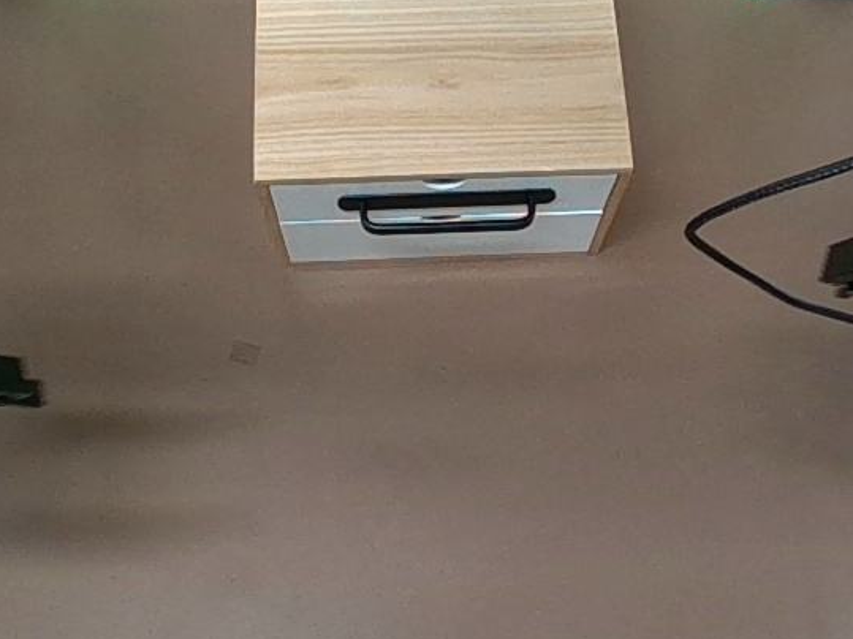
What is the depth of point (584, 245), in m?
1.113
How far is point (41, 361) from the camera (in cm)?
110.7
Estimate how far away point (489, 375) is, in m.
1.105
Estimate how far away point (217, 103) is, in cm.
121.4
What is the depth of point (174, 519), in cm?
104.6
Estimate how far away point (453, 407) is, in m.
1.093
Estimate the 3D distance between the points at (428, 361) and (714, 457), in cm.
31.5
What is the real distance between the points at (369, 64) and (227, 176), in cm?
27.7
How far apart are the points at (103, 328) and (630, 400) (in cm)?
57.0
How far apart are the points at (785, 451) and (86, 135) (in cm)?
85.4
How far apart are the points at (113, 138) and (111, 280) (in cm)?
17.8
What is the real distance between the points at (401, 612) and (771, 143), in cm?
67.4
